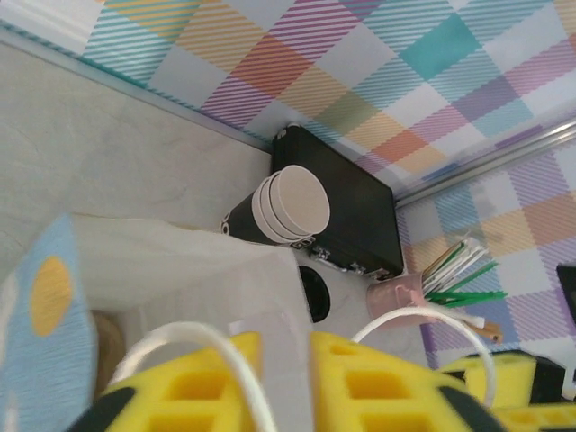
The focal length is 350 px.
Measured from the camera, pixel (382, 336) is 67.5 centimeters away.
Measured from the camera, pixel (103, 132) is 43.5 centimeters away.
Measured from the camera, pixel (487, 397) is 20.5 centimeters away.
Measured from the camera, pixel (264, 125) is 63.1 centimeters away.
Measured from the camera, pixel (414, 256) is 91.0 centimeters away.
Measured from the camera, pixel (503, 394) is 21.0 centimeters away.
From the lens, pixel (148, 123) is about 48.4 centimeters away.
